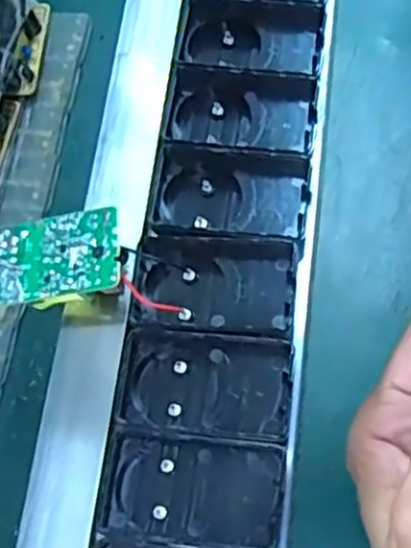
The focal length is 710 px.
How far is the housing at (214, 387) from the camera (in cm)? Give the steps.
Opposite edges: (122, 378), (289, 394)
Actual size ≈ 7.2 cm
Apparent size = √((289 − 122)² + (394 − 378)²) = 168 px
Depth = focal length × actual size / apparent size = 710 × 7.2 / 168 = 30.4 cm
